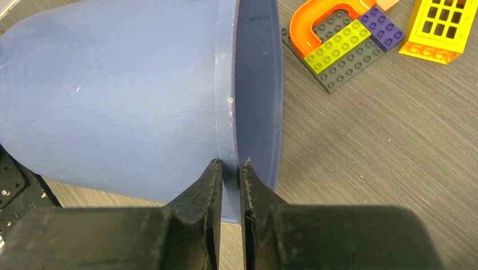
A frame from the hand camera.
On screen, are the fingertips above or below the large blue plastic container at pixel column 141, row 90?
The fingertips appear below the large blue plastic container at pixel column 141, row 90 in the frame.
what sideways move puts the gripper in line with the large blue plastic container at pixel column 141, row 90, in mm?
Should be 54 mm to the left.
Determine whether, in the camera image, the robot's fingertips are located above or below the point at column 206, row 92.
The robot's fingertips appear below the point at column 206, row 92 in the camera image.
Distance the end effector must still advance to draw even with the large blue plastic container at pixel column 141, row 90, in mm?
That'd be 36 mm.
